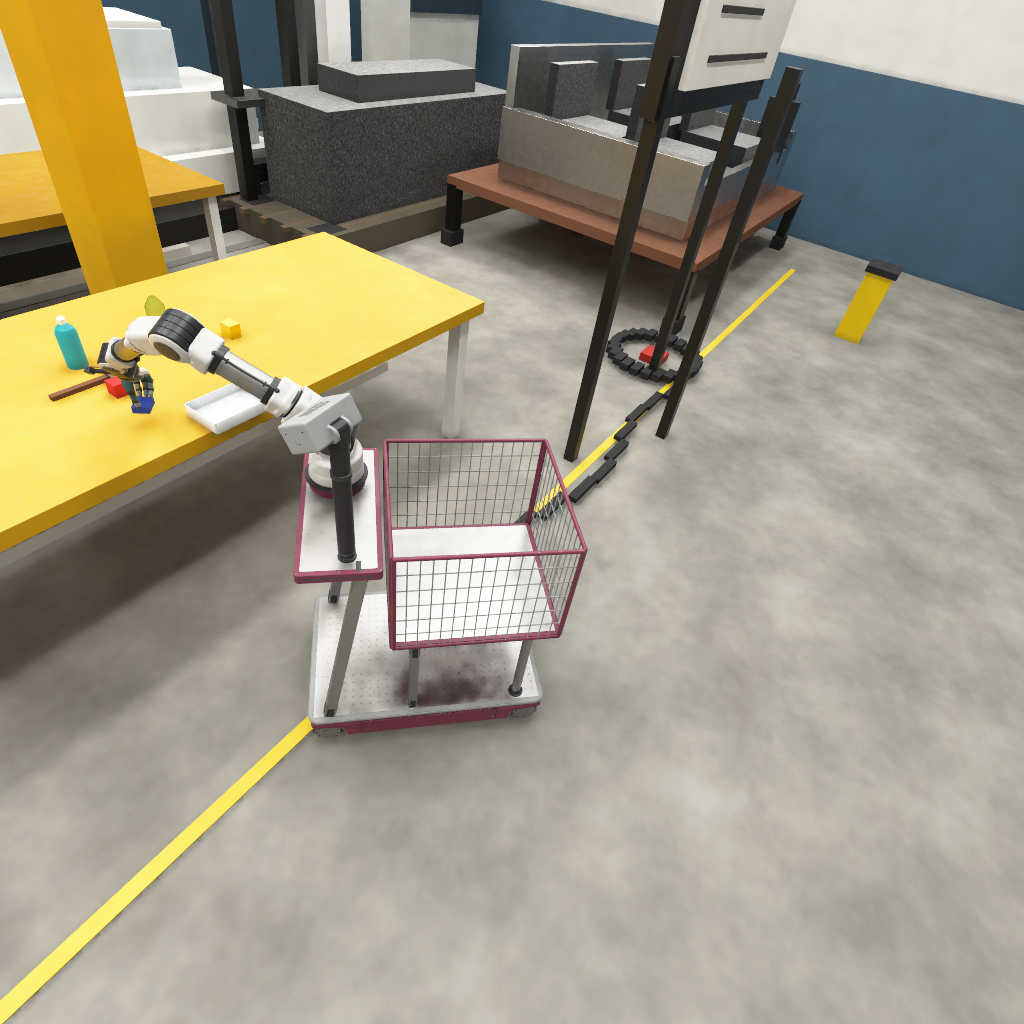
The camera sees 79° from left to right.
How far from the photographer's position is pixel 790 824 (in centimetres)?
211.4

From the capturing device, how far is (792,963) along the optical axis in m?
1.812

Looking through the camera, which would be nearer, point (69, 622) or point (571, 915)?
point (571, 915)

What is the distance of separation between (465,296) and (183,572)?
1785 mm

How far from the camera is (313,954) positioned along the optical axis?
5.504ft

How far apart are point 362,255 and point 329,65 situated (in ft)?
8.994

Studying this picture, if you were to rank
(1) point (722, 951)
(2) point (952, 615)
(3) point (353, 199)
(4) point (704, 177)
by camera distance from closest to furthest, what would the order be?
(1) point (722, 951)
(2) point (952, 615)
(4) point (704, 177)
(3) point (353, 199)

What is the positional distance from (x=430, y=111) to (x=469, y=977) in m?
5.899

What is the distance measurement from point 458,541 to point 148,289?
5.898 feet

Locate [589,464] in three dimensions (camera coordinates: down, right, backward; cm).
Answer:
(-26.5, 43.2, -344.1)

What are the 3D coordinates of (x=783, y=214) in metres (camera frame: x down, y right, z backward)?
(-3.159, 2.883, -6.558)

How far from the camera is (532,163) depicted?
5039mm

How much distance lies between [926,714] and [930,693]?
0.124 metres

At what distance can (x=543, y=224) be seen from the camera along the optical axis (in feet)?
20.766

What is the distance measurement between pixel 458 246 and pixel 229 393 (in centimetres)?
398.6

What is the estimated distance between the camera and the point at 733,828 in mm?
2078

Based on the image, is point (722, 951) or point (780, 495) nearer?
point (722, 951)

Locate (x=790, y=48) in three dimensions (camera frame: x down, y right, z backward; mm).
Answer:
(-4775, 2869, -6362)

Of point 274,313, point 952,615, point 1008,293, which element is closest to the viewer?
point 274,313

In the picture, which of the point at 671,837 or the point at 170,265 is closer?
the point at 671,837

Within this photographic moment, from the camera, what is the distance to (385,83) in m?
4.904

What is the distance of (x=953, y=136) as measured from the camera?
19.607 ft

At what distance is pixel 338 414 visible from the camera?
1.324 m
